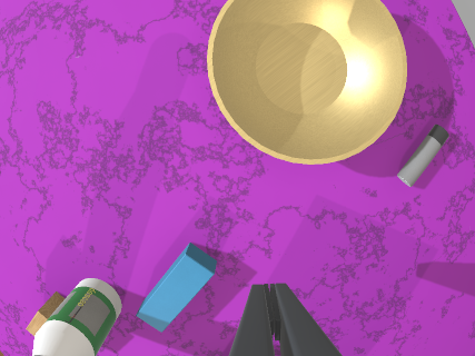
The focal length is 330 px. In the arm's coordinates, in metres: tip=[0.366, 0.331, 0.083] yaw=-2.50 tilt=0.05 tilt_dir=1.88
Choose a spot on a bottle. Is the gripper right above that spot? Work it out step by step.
Bottle: pixel (73, 333)
Spot straight below the gripper: (261, 228)
Error right in the image: about -0.131 m
Error up in the image: about -0.051 m
Image right, in the arm's axes = (cos(yaw), sin(yaw)) = (cos(-2.50), sin(-2.50)) = (-0.801, -0.598)
Image up, in the arm's axes = (-sin(yaw), cos(yaw)) = (0.598, -0.801)
Move = error right * image right + error up * image up = -0.131 * (-0.801, -0.598) + (-0.051) * (0.598, -0.801) = (0.074, 0.119) m
New position = tip + move = (0.366, 0.331) + (0.074, 0.119) = (0.440, 0.450) m
Distance to move = sqrt(0.074^2 + 0.119^2) = 0.140 m
Lined up (within 0.02 m)? 0.140 >= 0.02, so no
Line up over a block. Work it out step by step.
Block: pixel (177, 287)
Spot straight below the gripper: (261, 228)
Error right in the image: about -0.063 m
Error up in the image: about -0.038 m
Image right, in the arm's axes = (cos(yaw), sin(yaw)) = (cos(-2.50), sin(-2.50)) = (-0.801, -0.598)
Image up, in the arm's axes = (-sin(yaw), cos(yaw)) = (0.598, -0.801)
Move = error right * image right + error up * image up = -0.063 * (-0.801, -0.598) + (-0.038) * (0.598, -0.801) = (0.028, 0.068) m
New position = tip + move = (0.366, 0.331) + (0.028, 0.068) = (0.394, 0.399) m
Distance to move = sqrt(0.028^2 + 0.068^2) = 0.074 m
Lined up already (within 0.02 m)? 0.074 >= 0.02, so no
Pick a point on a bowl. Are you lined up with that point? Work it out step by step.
Bowl: pixel (307, 68)
Spot straight below the gripper: (261, 228)
Error right in the image: about 0.034 m
Error up in the image: about 0.113 m
Image right, in the arm's axes = (cos(yaw), sin(yaw)) = (cos(-2.50), sin(-2.50)) = (-0.801, -0.598)
Image up, in the arm's axes = (-sin(yaw), cos(yaw)) = (0.598, -0.801)
Move = error right * image right + error up * image up = 0.034 * (-0.801, -0.598) + 0.113 * (0.598, -0.801) = (0.040, -0.111) m
New position = tip + move = (0.366, 0.331) + (0.040, -0.111) = (0.406, 0.220) m
Distance to move = sqrt(0.040^2 + (-0.111)^2) = 0.118 m
Lined up (within 0.02 m)? 0.118 >= 0.02, so no
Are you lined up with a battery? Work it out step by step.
Battery: pixel (423, 155)
Spot straight below the gripper: (261, 228)
Error right in the image: about 0.118 m
Error up in the image: about 0.055 m
Image right, in the arm's axes = (cos(yaw), sin(yaw)) = (cos(-2.50), sin(-2.50)) = (-0.801, -0.598)
Image up, in the arm's axes = (-sin(yaw), cos(yaw)) = (0.598, -0.801)
Move = error right * image right + error up * image up = 0.118 * (-0.801, -0.598) + 0.055 * (0.598, -0.801) = (-0.062, -0.115) m
New position = tip + move = (0.366, 0.331) + (-0.062, -0.115) = (0.304, 0.216) m
Distance to move = sqrt((-0.062)^2 + (-0.115)^2) = 0.131 m
Lined up (within 0.02 m)? 0.131 >= 0.02, so no
